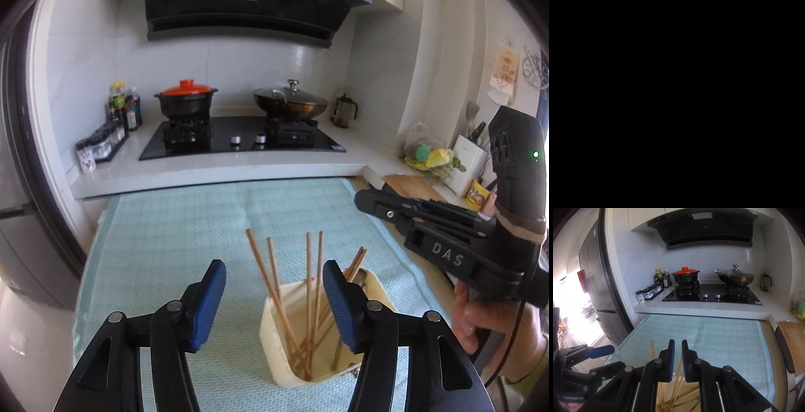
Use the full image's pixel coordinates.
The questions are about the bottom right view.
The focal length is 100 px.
Between the fridge at pixel [599, 302] and pixel [607, 271], the one more in the foreground is pixel [607, 271].
In this photo, of pixel [661, 281] and pixel [654, 397], the one closer to the camera is pixel [654, 397].
Pixel [689, 255] has a depth from the camera of 88.9 centimetres.
